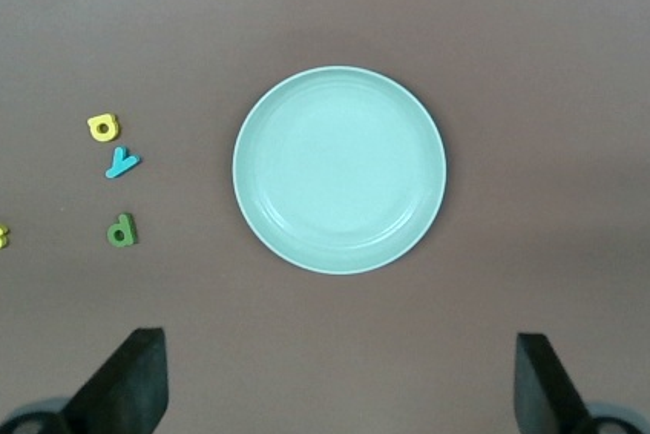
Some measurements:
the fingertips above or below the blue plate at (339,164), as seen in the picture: below
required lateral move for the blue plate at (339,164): left
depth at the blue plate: 572 mm
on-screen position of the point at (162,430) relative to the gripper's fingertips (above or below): below
